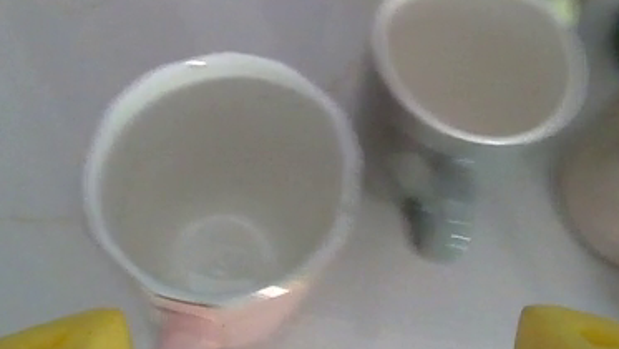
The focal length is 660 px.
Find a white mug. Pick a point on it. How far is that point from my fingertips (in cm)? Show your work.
Where the fingertips would meet: pixel (323, 340), depth ~ 9.4 cm
White mug: pixel (203, 132), depth ~ 23.6 cm
Forward = object depth - fingertip depth = 23.6 - 9.4 = 14.2 cm
Right of the fingertips ~ -4.1 cm
Down from the fingertips ~ -2.2 cm
Straight-line distance = sqrt(forward**2 + right**2 + down**2) = sqrt(14.2**2 + (-4.1)**2 + (-2.2)**2) = 14.9 cm
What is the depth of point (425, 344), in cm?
28.7
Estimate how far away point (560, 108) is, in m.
0.238
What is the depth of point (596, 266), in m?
0.317
